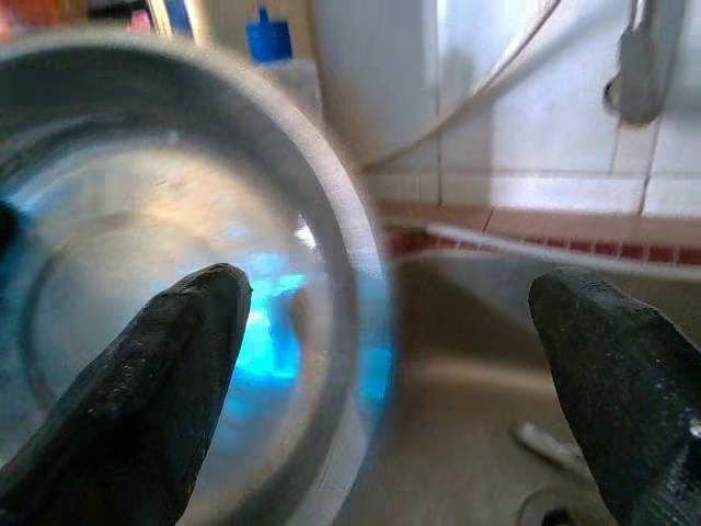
**Which one's further back, the point at <514, 498> or the point at <561, 284>?
(A) the point at <514, 498>
(B) the point at <561, 284>**
(A)

**Which one's further back, the point at <679, 349> or the point at <495, 203>?
(A) the point at <679, 349>
(B) the point at <495, 203>**
(B)

**Which one's further back, the point at <210, 109> or the point at <461, 407>?
(A) the point at <210, 109>
(B) the point at <461, 407>**
(B)

**Let me know the depth of the point at <460, 281>.
(A) 5.3 in
(B) 3.0 in
(C) 16.1 in
(D) 9.2 in**
(C)

**Say how far the point at <210, 109> is from the point at <460, 281>.
(A) 12.7 in
(B) 21.1 in
(C) 58.6 in
(D) 35.2 in**
(A)

